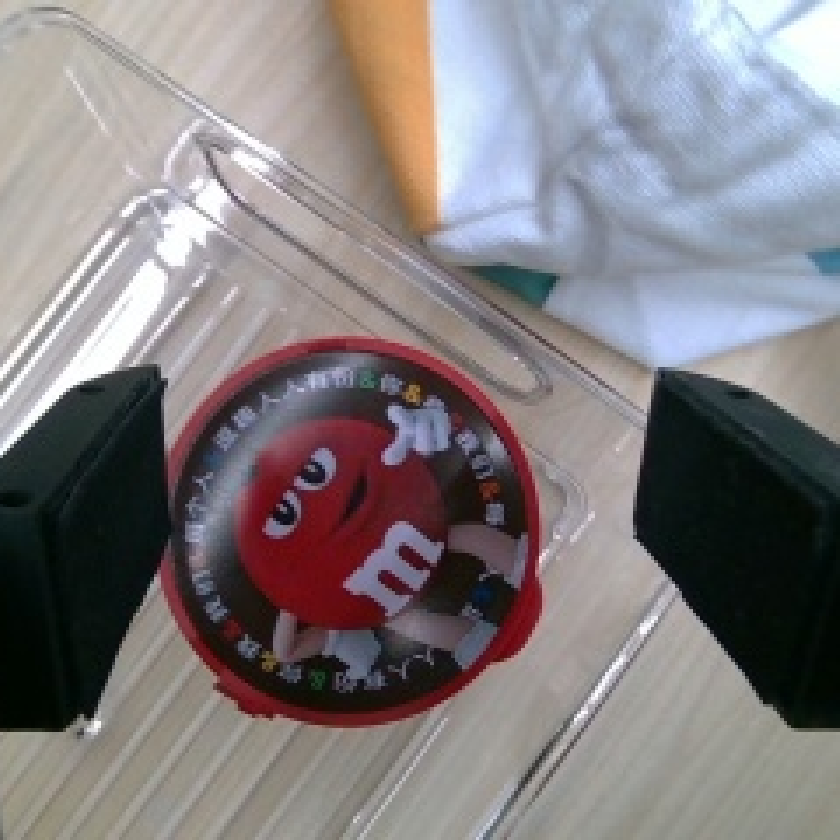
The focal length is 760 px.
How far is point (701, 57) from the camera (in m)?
0.117
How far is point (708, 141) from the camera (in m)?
0.126
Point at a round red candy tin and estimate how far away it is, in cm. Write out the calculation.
Position in the image: (355, 589)
Edges: (351, 341), (351, 722)
Apparent size = 722 − 341 = 381 px
Physical size ≈ 6.3 cm
Distance from the camera = focal length × physical size / apparent size = 760 × 6.3 / 381 = 12.6 cm
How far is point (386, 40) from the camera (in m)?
0.170
